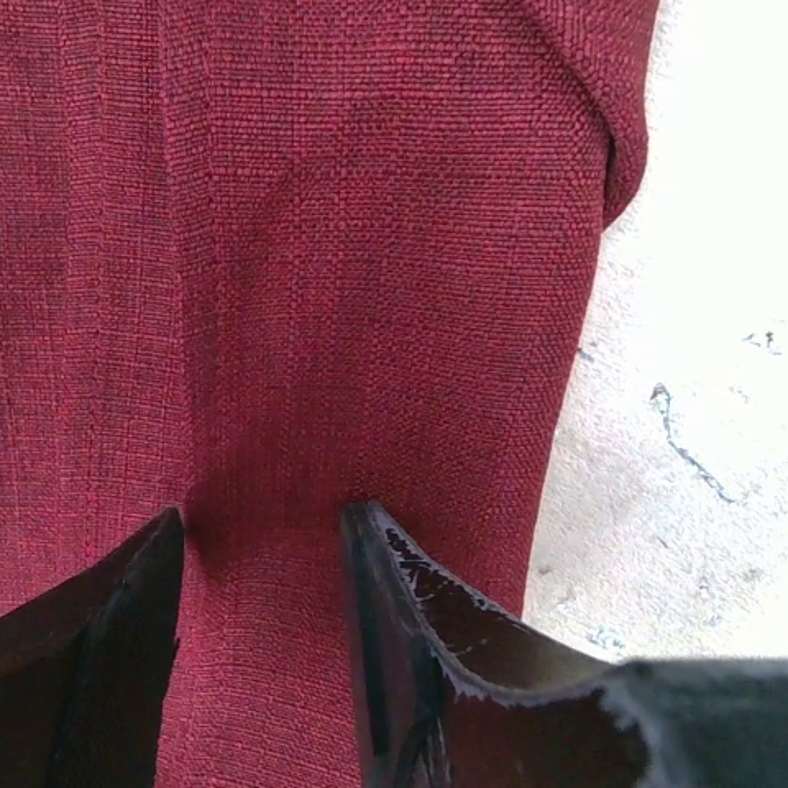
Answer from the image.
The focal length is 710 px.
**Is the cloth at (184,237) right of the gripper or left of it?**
Left.

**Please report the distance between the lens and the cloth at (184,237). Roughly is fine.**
0.13 m.

